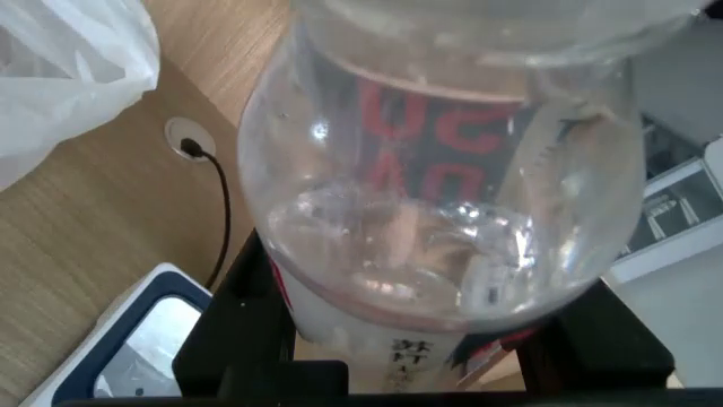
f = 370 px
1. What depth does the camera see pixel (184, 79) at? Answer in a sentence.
In this image, the depth of pixel (184, 79) is roughly 438 mm.
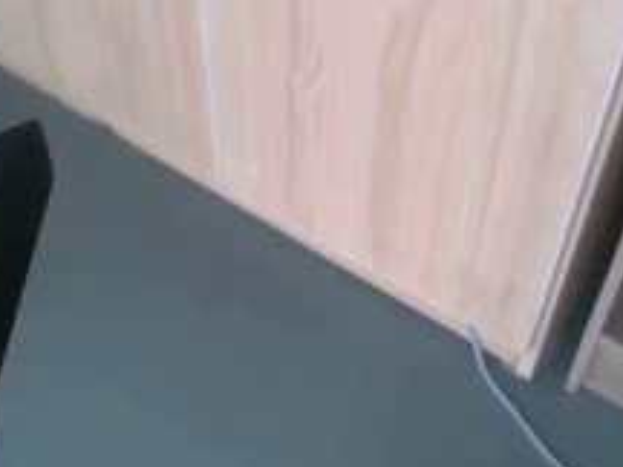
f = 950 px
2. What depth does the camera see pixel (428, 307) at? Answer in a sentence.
In this image, the depth of pixel (428, 307) is roughly 1127 mm.
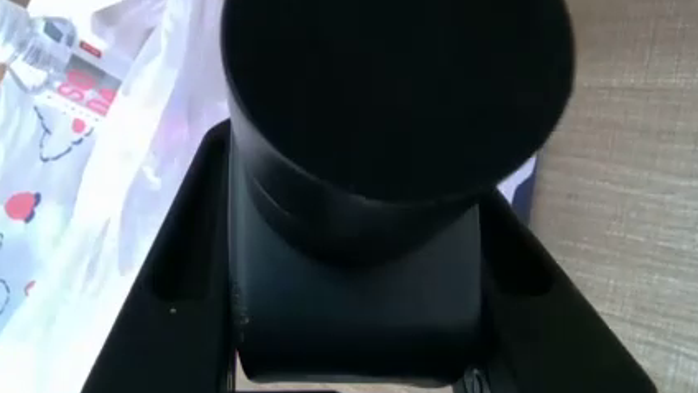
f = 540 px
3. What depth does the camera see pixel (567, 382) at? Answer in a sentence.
In this image, the depth of pixel (567, 382) is roughly 76 mm.
